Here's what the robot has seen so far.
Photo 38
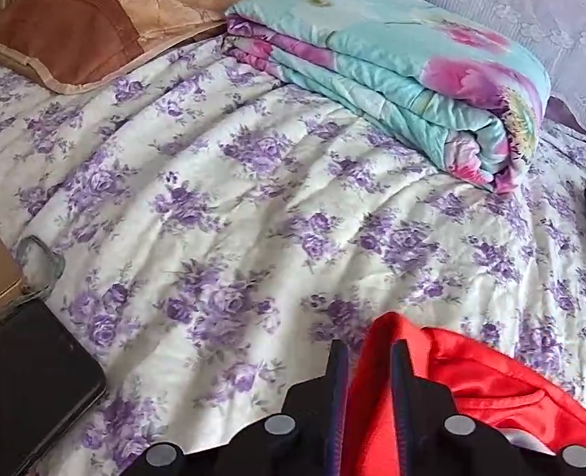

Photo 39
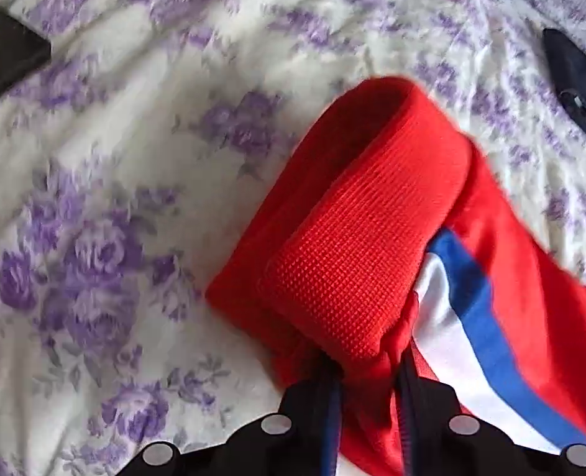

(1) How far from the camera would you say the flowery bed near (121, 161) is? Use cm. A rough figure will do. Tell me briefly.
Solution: Around 14 cm.
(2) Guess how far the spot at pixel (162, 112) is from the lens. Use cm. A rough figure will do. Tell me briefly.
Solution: 15 cm or so.
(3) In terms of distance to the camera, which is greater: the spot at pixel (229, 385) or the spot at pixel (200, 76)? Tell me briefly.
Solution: the spot at pixel (200, 76)
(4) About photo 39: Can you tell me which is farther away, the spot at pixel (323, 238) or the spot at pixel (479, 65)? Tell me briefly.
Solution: The spot at pixel (479, 65), by depth.
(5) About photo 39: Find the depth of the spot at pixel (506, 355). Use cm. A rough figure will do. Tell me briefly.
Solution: Approximately 13 cm.
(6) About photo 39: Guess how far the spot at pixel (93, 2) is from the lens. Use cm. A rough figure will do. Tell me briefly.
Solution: Roughly 17 cm.
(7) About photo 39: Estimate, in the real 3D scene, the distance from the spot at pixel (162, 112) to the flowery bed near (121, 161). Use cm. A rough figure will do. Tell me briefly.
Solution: approx 3 cm
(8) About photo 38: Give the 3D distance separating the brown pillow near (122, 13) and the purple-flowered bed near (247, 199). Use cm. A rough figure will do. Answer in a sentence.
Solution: It's about 33 cm.
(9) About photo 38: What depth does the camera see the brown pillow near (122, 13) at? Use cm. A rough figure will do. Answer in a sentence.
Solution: That's 39 cm.
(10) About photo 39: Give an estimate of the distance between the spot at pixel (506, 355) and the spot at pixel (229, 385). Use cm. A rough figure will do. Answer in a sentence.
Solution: I get 11 cm.
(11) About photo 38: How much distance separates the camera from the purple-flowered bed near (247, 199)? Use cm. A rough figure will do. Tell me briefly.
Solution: 30 cm from the camera.
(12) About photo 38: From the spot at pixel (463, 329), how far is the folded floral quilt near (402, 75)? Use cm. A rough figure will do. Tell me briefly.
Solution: Around 30 cm.
